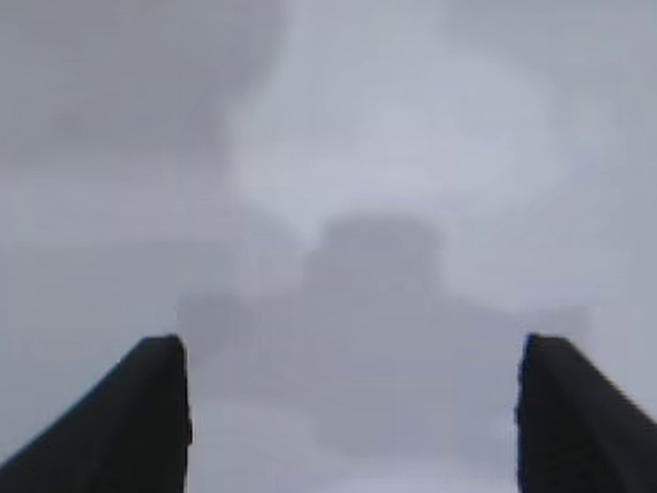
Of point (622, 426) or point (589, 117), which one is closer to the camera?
point (622, 426)

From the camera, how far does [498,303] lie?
0.190 metres

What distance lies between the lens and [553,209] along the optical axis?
0.188 metres

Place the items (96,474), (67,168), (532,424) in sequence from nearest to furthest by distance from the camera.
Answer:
(96,474) < (532,424) < (67,168)

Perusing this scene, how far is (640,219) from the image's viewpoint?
0.190m

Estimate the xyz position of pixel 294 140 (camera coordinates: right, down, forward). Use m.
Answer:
(-0.007, -0.021, 0.181)

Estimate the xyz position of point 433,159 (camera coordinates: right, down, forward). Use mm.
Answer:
(21, -18, 184)

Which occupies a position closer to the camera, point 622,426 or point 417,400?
point 622,426

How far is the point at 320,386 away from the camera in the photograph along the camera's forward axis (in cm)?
18.9

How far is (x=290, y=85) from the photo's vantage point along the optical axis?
179 millimetres

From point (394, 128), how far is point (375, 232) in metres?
0.021

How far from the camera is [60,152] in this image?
177 millimetres

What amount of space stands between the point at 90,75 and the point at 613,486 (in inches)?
4.96

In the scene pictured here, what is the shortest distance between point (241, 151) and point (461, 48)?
0.049 m

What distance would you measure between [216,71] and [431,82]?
43mm

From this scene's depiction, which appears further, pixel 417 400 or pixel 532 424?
pixel 417 400

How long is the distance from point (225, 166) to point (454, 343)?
0.060 m

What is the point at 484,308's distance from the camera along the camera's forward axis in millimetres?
190

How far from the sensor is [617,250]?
0.191 m

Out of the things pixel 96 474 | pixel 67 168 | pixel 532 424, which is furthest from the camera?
pixel 67 168

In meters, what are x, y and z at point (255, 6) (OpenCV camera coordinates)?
(-0.014, -0.047, 0.176)

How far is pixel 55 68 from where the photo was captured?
17.4cm

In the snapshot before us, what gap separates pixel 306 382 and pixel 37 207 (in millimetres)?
63
